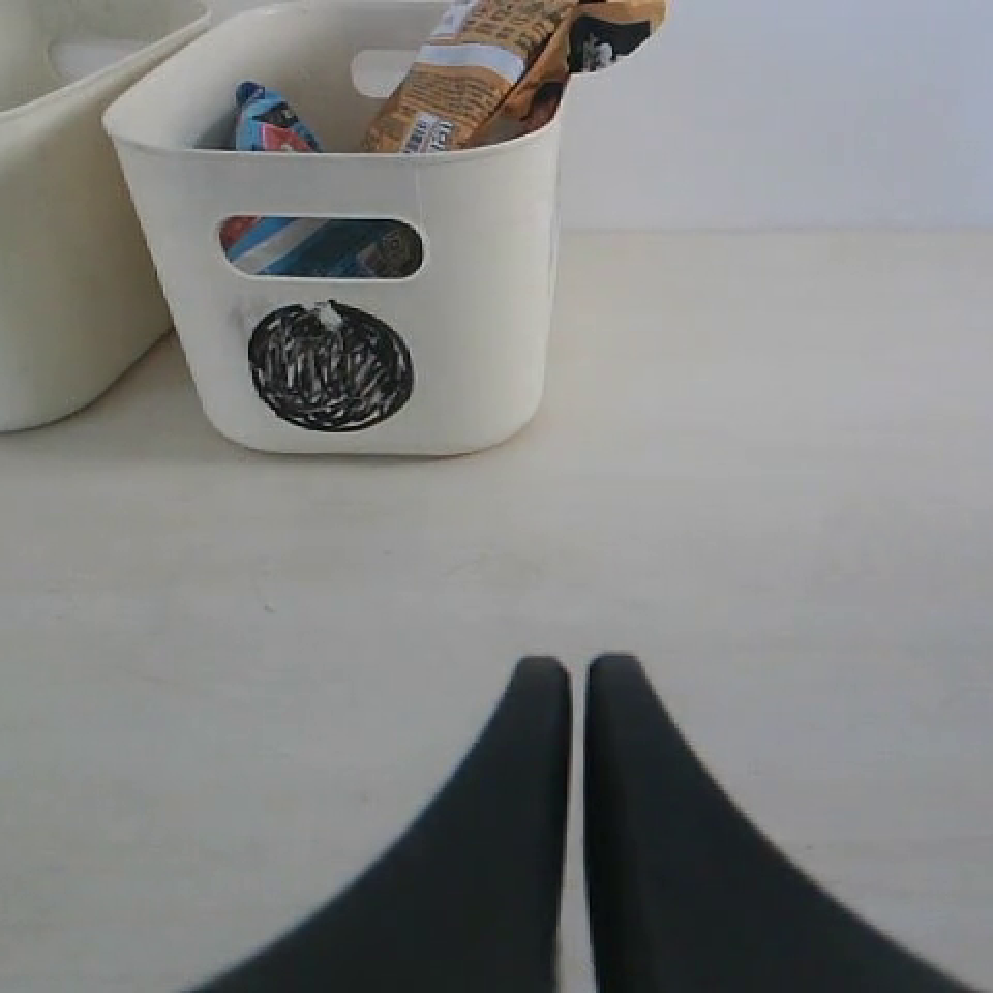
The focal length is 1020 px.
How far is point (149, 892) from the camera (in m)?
0.289
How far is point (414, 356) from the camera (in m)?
0.423
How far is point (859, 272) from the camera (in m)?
0.623
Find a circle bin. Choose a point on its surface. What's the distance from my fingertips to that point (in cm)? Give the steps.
Where the fingertips would meet: pixel (588, 723), depth: about 12.0 cm
Circle bin: pixel (423, 363), depth: about 42.5 cm
Ahead = object depth - fingertip depth = 42.5 - 12.0 = 30.5 cm
Right of the fingertips: about -7.1 cm
Down from the fingertips: about -6.9 cm
Distance = sqrt(ahead^2 + right^2 + down^2) = sqrt(30.5^2 + (-7.1)^2 + (-6.9)^2) = 32.1 cm
